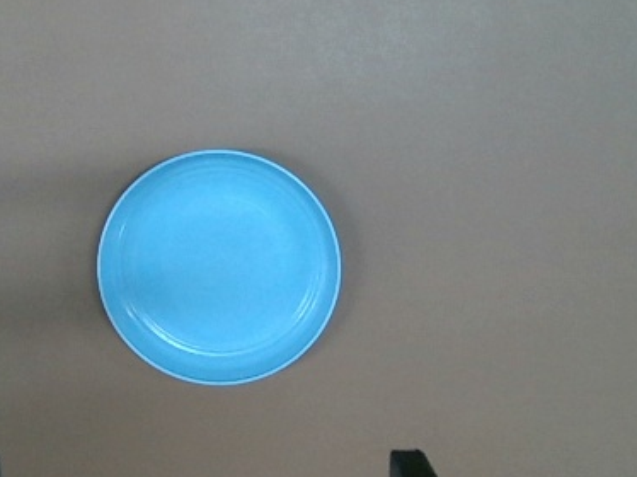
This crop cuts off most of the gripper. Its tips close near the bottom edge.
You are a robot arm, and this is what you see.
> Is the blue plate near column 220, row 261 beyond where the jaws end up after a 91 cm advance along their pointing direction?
no
